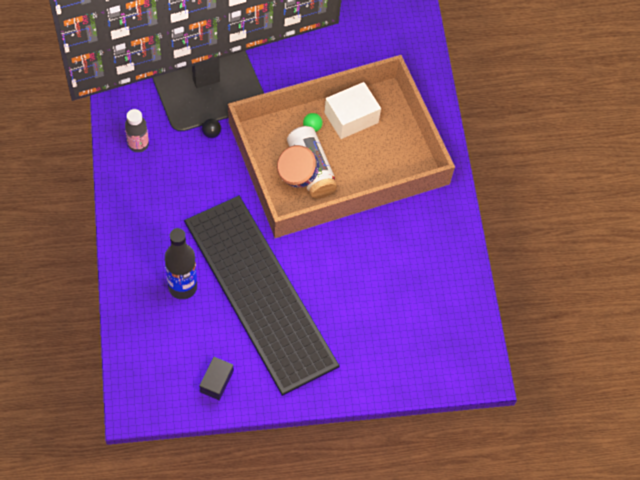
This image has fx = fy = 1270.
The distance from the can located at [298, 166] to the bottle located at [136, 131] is 35 centimetres.
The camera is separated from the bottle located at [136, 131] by 265 centimetres.
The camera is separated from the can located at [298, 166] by 263 centimetres.
